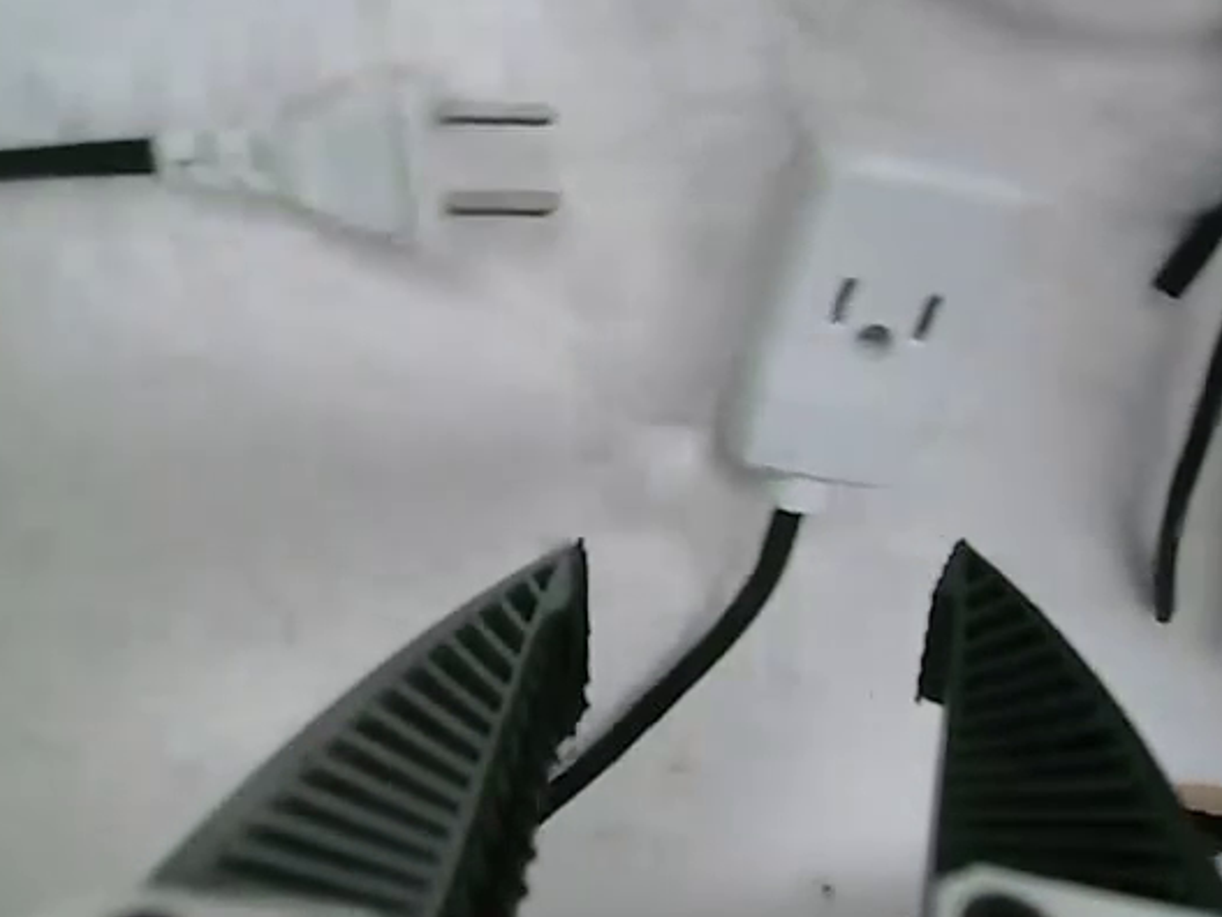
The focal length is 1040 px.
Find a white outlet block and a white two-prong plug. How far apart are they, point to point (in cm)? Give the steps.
White outlet block: pixel (878, 309), depth: about 15.2 cm
White two-prong plug: pixel (376, 156), depth: about 13.7 cm
Offset across the image: about 7.2 cm
Depth offset = 15.2 - 13.7 = 1.5 cm
Distance = sqrt(offset across the image^2 + depth offset^2) = sqrt(7.2^2 + 1.5^2) = 7.4 cm
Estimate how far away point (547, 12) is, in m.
0.141
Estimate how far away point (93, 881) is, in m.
0.215
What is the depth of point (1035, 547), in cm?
18.3
